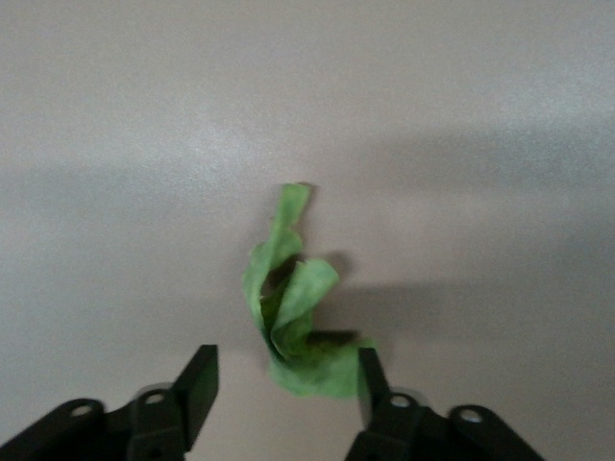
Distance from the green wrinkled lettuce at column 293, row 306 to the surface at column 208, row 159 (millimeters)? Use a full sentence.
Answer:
The distance separating the surface at column 208, row 159 and the green wrinkled lettuce at column 293, row 306 is roughly 95 millimetres.
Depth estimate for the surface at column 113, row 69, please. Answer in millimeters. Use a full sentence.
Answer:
In camera coordinates, the surface at column 113, row 69 has a depth of 207 millimetres.
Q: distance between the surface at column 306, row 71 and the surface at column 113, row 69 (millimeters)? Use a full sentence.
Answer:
The straight-line distance between the surface at column 306, row 71 and the surface at column 113, row 69 is 109 millimetres.
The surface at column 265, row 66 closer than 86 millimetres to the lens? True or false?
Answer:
False.
